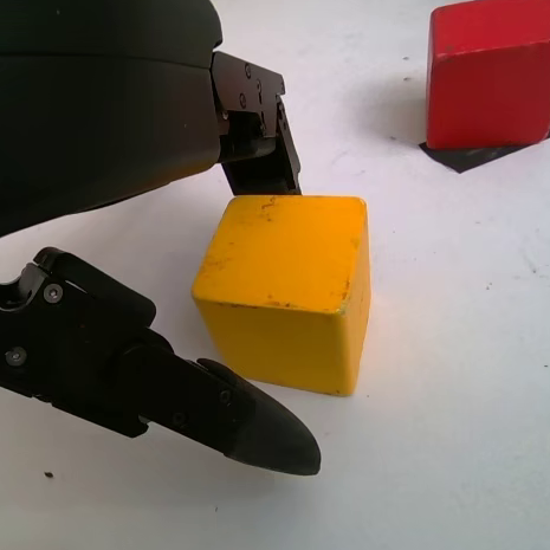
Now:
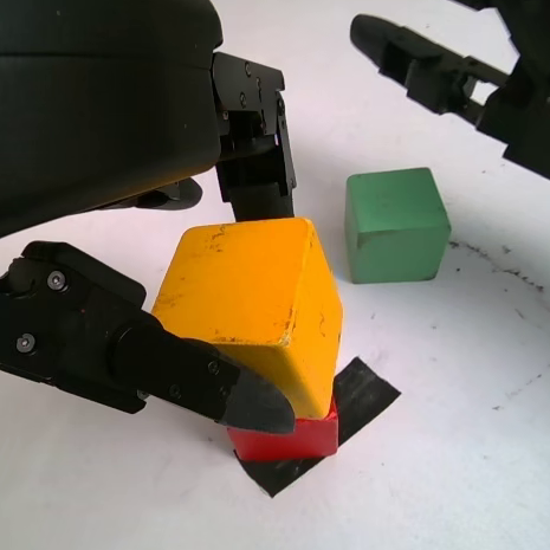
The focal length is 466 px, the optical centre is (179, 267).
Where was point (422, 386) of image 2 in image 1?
out of view
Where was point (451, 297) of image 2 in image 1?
out of view
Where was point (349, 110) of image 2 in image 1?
out of view
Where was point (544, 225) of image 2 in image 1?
out of view
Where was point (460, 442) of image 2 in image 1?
out of view
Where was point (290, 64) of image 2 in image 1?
out of view
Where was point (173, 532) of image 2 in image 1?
hidden
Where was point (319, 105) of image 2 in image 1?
out of view
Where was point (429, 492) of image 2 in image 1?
out of view
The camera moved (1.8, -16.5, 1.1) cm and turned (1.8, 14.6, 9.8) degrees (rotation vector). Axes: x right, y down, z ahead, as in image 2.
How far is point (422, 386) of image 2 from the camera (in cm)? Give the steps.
Match in image 1: out of view, so can't triangulate
Depth ≈ 24.9 cm
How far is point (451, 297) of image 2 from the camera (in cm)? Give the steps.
Match in image 1: out of view, so can't triangulate
Depth ≈ 27.3 cm
